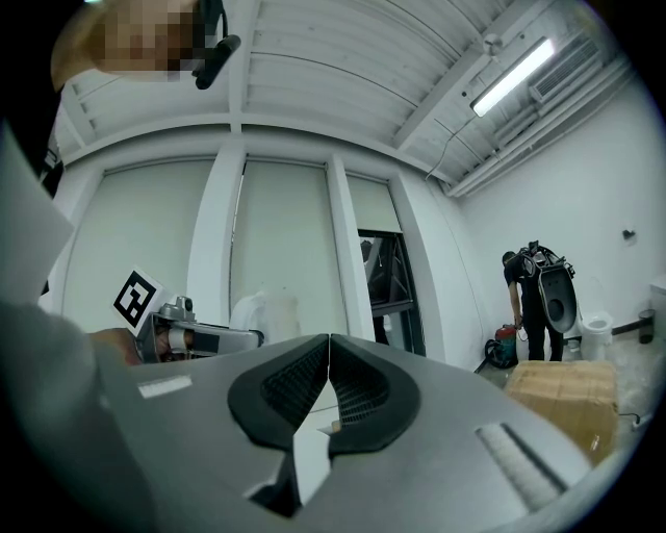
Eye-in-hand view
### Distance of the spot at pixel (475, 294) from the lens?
1.608 meters

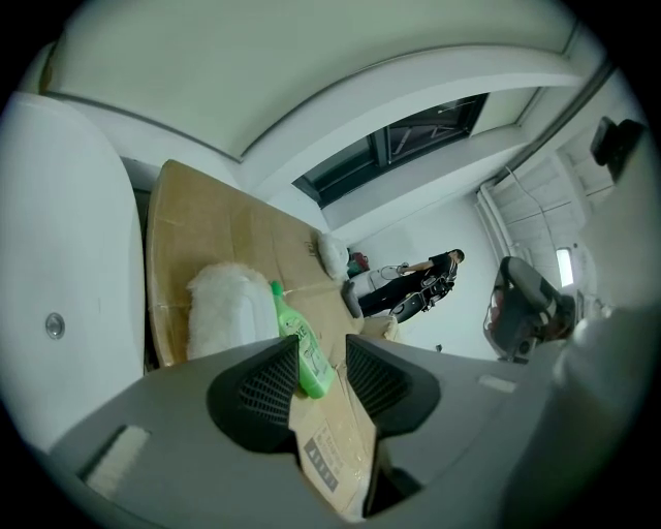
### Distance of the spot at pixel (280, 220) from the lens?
0.419 meters

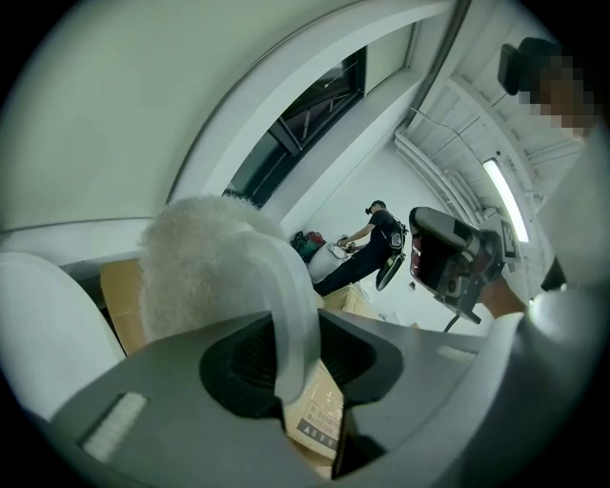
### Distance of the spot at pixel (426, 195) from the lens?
2.080 meters

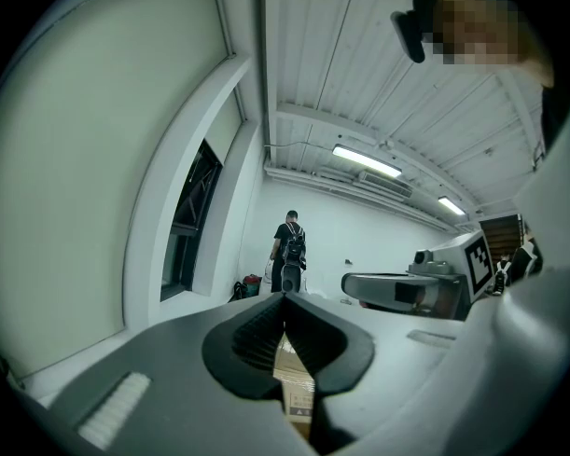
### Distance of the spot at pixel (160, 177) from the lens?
0.556 meters

